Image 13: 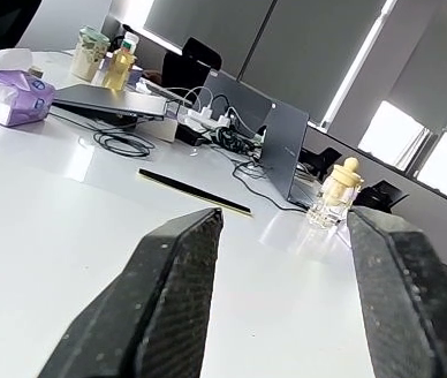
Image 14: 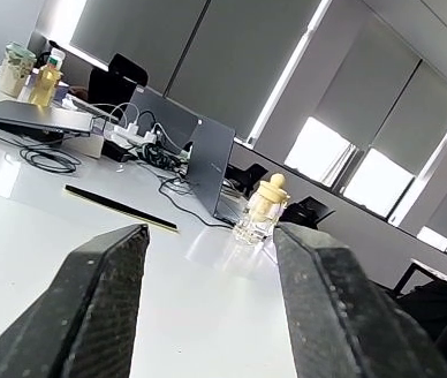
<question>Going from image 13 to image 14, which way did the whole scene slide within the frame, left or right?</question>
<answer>left</answer>
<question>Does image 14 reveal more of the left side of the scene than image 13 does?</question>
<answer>no</answer>
